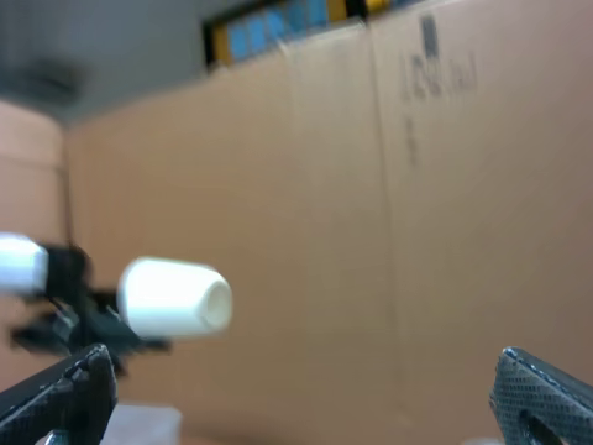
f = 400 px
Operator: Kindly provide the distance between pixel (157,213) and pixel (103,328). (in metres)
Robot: 0.471
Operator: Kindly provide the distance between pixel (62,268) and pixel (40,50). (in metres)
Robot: 2.407
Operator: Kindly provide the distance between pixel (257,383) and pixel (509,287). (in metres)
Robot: 0.461
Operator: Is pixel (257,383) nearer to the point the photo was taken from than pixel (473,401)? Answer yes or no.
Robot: no
